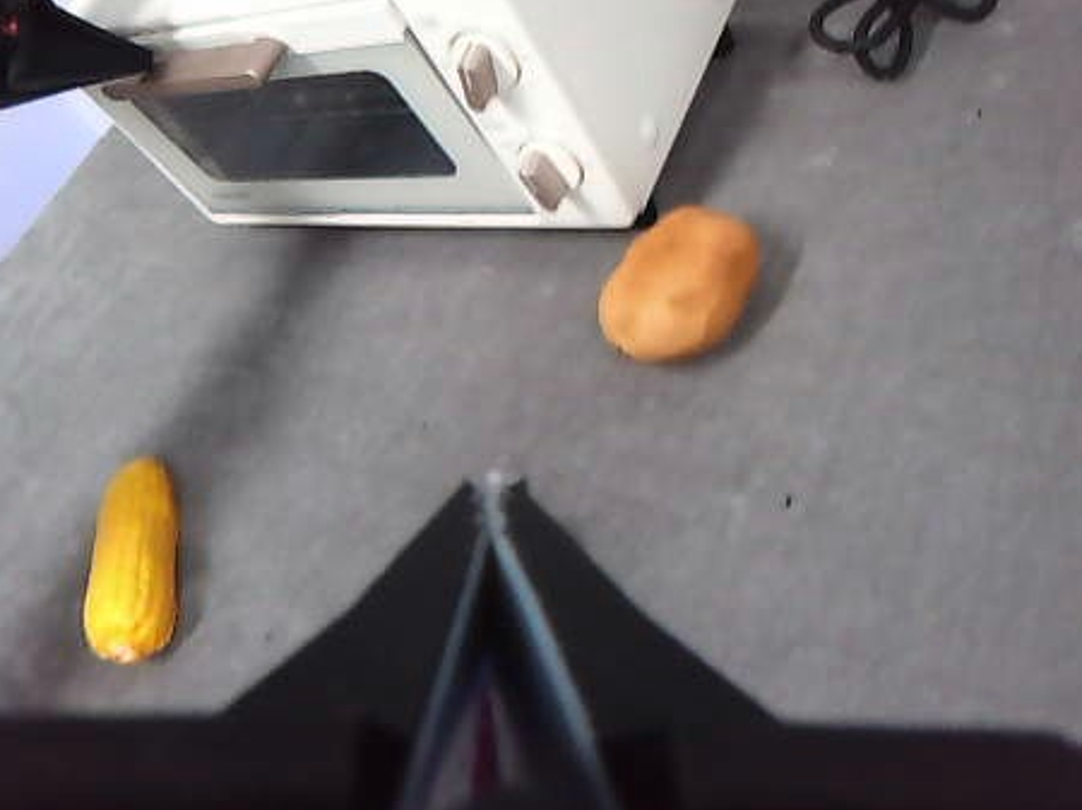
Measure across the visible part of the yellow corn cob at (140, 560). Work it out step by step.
Real size ≈ 4.5 cm
Opposite edges: (92, 560), (174, 560)
Apparent size = 174 − 92 = 82 px
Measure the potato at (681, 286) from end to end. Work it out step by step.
Real size ≈ 8.2 cm
Opposite edges: (634, 357), (728, 217)
Apparent size = √((728 − 634)² + (357 − 217)²) = 169 px
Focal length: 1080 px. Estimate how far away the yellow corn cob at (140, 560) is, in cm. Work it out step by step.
Depth = focal length × real size ÷ apparent size = 1080 × 4.5 ÷ 82 = 59.3 cm
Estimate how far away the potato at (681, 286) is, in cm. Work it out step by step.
Depth = focal length × real size ÷ apparent size = 1080 × 8.2 ÷ 169 = 52.4 cm
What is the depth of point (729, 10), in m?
0.66
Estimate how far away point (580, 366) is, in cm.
58.2
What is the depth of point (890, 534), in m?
0.45
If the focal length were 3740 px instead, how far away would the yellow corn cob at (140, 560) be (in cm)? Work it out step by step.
Depth = focal length × real size ÷ apparent size = 3740 × 4.5 ÷ 82 = 205.2 cm
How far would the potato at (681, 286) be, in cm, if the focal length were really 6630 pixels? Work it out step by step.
Depth = focal length × real size ÷ apparent size = 6630 × 8.2 ÷ 169 = 321.7 cm
